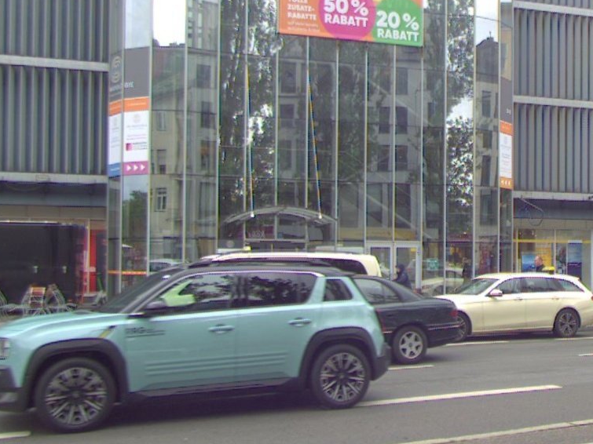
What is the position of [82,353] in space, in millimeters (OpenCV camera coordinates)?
(-1959, 1183, 7579)

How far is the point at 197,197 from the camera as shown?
25.7 metres

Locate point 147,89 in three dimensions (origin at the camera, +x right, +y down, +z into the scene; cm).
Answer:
(-439, -386, 2458)

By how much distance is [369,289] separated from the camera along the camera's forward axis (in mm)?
8575

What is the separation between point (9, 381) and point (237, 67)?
59.1 feet

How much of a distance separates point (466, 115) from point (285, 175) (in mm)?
6492

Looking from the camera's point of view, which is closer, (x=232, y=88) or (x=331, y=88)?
(x=331, y=88)

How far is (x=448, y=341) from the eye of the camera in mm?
12622

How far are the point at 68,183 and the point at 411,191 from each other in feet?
135

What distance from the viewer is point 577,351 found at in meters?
12.5

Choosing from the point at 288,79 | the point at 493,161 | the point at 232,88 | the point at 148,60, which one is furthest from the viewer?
the point at 232,88

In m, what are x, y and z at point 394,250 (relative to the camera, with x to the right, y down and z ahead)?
(3.60, 0.98, 27.72)

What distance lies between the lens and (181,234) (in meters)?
24.4

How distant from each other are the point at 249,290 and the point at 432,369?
127 inches

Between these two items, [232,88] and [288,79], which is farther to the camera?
[232,88]

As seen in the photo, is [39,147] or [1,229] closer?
[1,229]

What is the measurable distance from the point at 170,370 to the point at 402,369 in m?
2.47

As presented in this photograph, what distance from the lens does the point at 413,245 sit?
25.7 metres

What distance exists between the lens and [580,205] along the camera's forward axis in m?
33.6

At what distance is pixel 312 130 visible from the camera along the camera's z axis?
2933cm

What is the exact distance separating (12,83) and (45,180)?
3.50m

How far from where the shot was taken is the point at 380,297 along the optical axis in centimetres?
864

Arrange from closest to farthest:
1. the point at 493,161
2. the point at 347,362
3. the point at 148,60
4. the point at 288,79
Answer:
the point at 347,362, the point at 148,60, the point at 493,161, the point at 288,79
